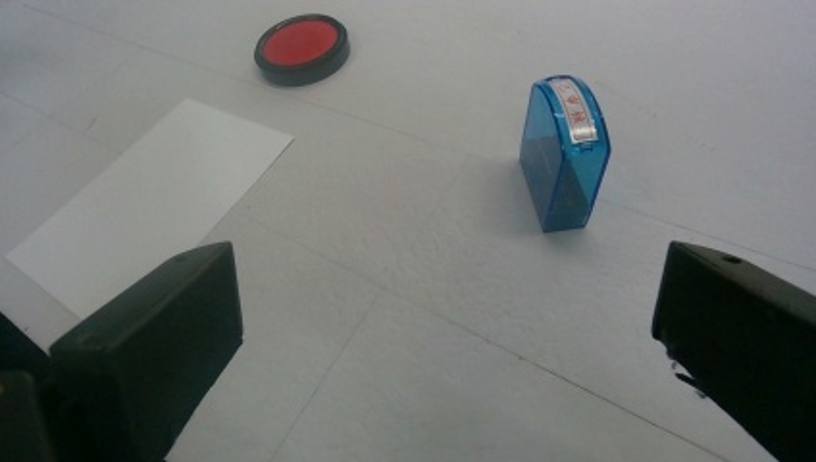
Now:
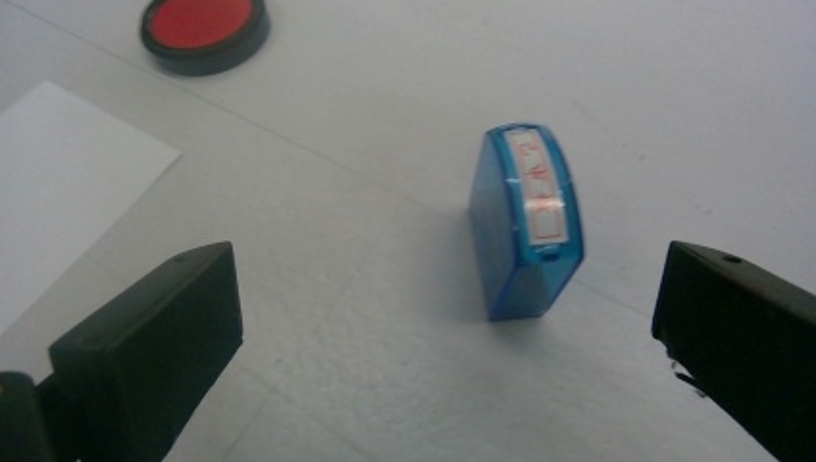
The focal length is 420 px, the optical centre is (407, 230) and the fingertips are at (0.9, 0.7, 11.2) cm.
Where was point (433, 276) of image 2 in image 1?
[497, 206]
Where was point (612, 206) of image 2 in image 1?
[634, 151]
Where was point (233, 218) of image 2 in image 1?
[339, 178]
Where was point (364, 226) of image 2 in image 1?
[440, 176]
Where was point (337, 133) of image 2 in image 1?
[411, 116]
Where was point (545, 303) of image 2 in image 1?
[586, 210]
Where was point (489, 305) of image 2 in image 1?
[542, 220]
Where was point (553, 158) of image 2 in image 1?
[584, 94]
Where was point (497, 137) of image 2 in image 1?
[542, 84]
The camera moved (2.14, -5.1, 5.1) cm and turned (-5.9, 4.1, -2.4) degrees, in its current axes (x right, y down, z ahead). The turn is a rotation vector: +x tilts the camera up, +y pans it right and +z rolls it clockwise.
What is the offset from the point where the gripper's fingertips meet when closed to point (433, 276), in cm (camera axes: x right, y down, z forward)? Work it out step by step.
Match in image 1: (497, 206)
Lens distortion: small
With the camera's turn undone = (497, 206) rotated by (5.9, -4.1, 2.4) degrees = (469, 166)
Shift in y = 166 - 276 = -110 px
Pixels from centre = 166 - 230 = -64 px
Depth = (focal length * move down - pixels from centre * move ahead) / shift = (420 * (-5.1) - (-64) * 5.1) / (-110) = (-2142 - (-326.4)) / (-110) = -1815.6 / (-110) = 16.5 cm
Right of the camera = (x - centre x) * depth / focal length = (433 - 407) * 16.5 / 420 = 1.0 cm
Down from the camera = (y - centre y) * depth / focal length = (276 - 230) * 16.5 / 420 = 1.8 cm
Offset = (right, down, depth) - fingertips = (1.0, 1.8, 16.5) - (0.9, 0.7, 11.2) = (0.1, 1.1, 5.3) cm
Between the fingers? no
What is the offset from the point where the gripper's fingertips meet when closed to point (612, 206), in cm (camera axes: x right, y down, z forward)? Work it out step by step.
Match in image 1: (634, 151)
Lens distortion: small
With the camera's turn undone = (634, 151) rotated by (5.9, -4.1, 2.4) degrees = (605, 118)
Shift in y = 118 - 206 = -88 px
Pixels from centre = 118 - 230 = -112 px
Depth = (focal length * move down - pixels from centre * move ahead) / shift = (420 * (-5.1) - (-112) * 5.1) / (-88) = (-2142 - (-571.2)) / (-88) = -1570.8 / (-88) = 17.8 cm
Right of the camera = (x - centre x) * depth / focal length = (612 - 407) * 17.8 / 420 = 8.7 cm
Down from the camera = (y - centre y) * depth / focal length = (206 - 230) * 17.8 / 420 = -1.0 cm
Offset = (right, down, depth) - fingertips = (8.7, -1.0, 17.8) - (0.9, 0.7, 11.2) = (7.8, -1.7, 6.6) cm
Between the fingers? no
